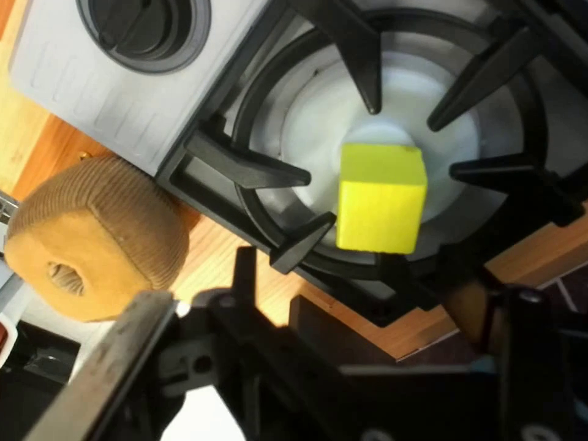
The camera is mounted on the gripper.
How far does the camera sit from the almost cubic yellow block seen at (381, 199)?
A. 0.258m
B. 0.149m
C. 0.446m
B
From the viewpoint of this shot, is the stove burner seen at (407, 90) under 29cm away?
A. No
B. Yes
B
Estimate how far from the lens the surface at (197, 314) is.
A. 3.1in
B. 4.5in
B
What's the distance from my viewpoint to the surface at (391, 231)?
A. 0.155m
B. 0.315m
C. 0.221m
A
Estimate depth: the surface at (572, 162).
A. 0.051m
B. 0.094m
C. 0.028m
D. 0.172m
D
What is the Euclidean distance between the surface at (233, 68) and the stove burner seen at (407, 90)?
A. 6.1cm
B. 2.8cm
A
